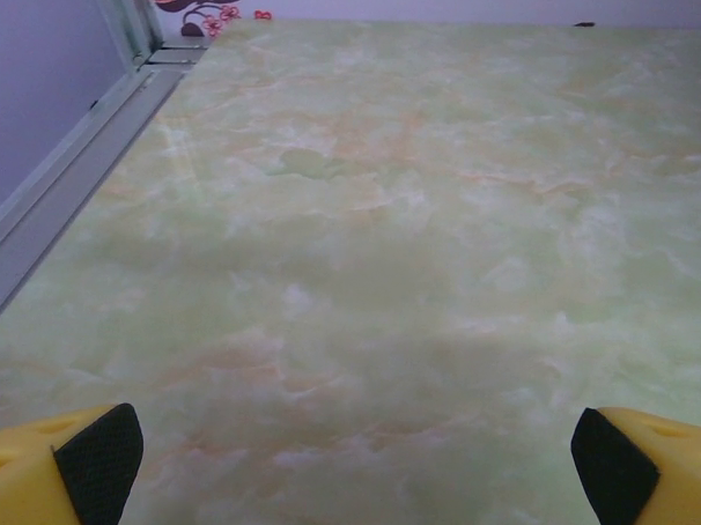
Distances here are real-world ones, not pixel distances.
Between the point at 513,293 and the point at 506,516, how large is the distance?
0.09 meters

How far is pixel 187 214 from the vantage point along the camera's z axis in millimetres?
244

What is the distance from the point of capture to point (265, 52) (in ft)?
1.22

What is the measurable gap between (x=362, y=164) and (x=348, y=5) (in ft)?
0.71

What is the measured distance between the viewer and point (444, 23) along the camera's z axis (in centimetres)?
39.7

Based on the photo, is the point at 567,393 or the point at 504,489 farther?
the point at 567,393

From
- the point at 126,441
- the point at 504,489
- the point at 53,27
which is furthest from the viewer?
the point at 53,27

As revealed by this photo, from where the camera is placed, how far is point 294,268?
21.6 centimetres

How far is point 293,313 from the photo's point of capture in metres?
0.20

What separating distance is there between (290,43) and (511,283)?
11.38 inches

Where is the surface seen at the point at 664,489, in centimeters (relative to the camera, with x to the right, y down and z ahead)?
(4.8, 3.5, 6.9)

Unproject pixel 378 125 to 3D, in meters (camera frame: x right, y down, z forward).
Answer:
(0.018, -0.089, 0.293)

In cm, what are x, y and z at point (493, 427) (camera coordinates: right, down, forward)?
(5.2, 6.0, 16.4)

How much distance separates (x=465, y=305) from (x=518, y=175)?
0.327 feet

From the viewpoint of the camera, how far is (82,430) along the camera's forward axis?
0.08m

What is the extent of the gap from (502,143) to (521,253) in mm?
91

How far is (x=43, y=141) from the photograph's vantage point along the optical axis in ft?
1.13

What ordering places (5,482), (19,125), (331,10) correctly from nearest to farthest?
(5,482) < (19,125) < (331,10)

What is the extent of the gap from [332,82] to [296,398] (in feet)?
0.80

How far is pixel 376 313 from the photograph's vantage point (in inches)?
7.78

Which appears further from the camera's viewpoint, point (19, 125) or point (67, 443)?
point (19, 125)

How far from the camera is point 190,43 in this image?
427 millimetres

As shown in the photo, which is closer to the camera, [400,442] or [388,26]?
[400,442]
